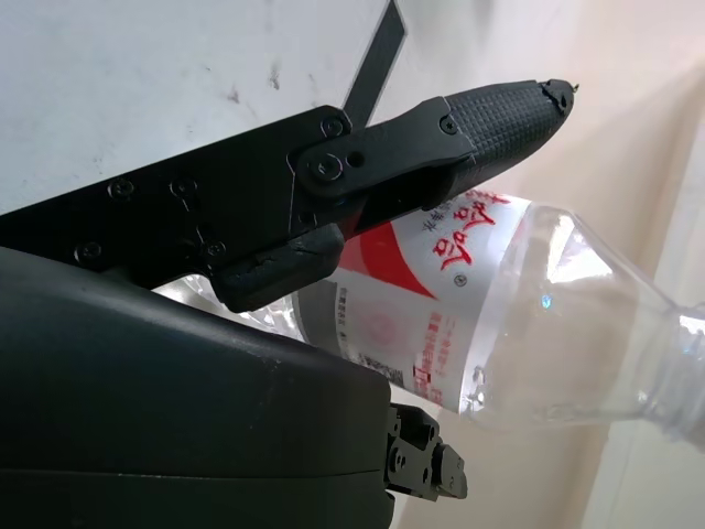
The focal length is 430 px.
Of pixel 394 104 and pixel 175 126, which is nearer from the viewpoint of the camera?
pixel 175 126

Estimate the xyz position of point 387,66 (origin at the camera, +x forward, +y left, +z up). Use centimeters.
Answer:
(25.8, -1.5, 11.9)

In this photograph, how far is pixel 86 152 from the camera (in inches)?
5.08

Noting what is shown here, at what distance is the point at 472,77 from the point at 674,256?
56.0 cm

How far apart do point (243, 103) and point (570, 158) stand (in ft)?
2.751

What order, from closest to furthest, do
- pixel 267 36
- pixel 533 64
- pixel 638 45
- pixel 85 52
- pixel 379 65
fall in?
pixel 85 52, pixel 267 36, pixel 379 65, pixel 533 64, pixel 638 45

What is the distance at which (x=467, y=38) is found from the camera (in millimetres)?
350

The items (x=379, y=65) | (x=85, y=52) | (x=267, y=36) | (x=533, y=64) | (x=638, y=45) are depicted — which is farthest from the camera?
(x=638, y=45)

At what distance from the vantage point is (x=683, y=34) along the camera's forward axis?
77.4 centimetres

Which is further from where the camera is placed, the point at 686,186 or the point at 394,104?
the point at 686,186

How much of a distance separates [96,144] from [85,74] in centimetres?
2.0

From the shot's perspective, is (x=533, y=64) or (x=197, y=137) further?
(x=533, y=64)

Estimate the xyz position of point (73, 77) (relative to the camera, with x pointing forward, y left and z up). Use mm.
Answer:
(121, 81, 53)

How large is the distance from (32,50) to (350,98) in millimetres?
152

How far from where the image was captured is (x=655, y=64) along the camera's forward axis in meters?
0.794

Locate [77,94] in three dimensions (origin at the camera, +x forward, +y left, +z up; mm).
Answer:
(123, 81, 49)

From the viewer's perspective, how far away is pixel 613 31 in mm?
800

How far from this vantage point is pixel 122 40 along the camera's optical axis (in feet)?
0.423

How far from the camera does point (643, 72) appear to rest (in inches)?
31.58

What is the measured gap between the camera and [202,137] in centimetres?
16.3

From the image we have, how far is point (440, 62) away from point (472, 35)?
64mm

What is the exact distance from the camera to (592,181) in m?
0.853

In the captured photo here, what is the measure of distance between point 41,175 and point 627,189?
95.2cm
